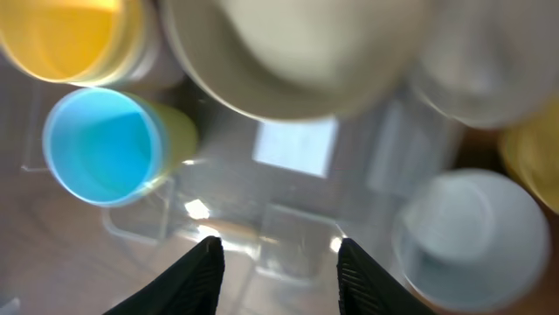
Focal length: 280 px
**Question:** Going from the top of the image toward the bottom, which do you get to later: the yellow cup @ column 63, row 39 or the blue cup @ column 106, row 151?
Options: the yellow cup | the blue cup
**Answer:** the blue cup

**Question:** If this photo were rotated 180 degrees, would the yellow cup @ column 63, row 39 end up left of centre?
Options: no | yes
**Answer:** no

